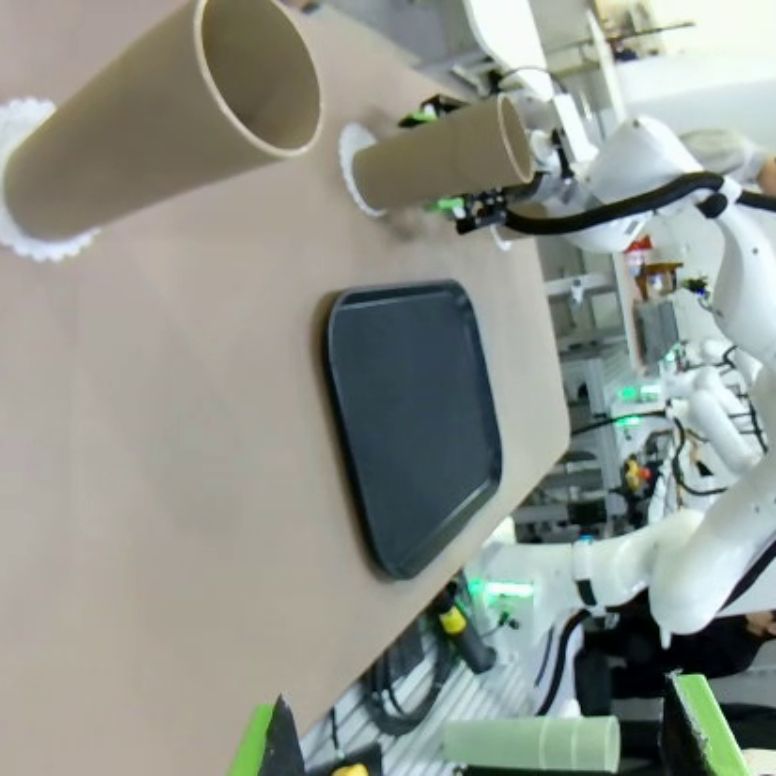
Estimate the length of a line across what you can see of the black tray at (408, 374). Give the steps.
Physical size ≈ 26.4 cm
Edges: (388, 286), (443, 547)
Size in the image = √((443 − 388)² + (547 − 286)²) = 267 px
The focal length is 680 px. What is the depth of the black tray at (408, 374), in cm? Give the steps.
Depth = focal length × physical size / size in the image = 680 × 26.4 / 267 = 67.2 cm
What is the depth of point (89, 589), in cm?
32.3
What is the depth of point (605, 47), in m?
3.105
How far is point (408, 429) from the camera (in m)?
0.664
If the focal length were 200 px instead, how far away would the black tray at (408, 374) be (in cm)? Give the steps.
Depth = focal length × physical size / size in the image = 200 × 26.4 / 267 = 19.8 cm
